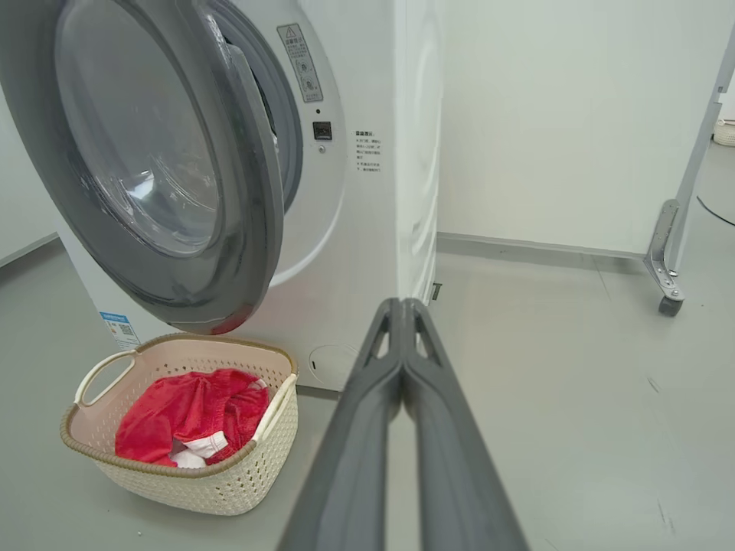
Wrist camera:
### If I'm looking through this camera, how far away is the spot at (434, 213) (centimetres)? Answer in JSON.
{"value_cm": 79.3}

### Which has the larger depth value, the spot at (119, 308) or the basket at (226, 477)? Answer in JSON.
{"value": "spot at (119, 308)"}

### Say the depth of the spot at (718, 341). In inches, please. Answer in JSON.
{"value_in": 29.3}

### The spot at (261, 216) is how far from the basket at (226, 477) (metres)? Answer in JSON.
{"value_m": 0.304}

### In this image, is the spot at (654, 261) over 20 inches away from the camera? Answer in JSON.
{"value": true}

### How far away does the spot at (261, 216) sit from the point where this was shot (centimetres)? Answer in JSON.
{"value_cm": 32.0}

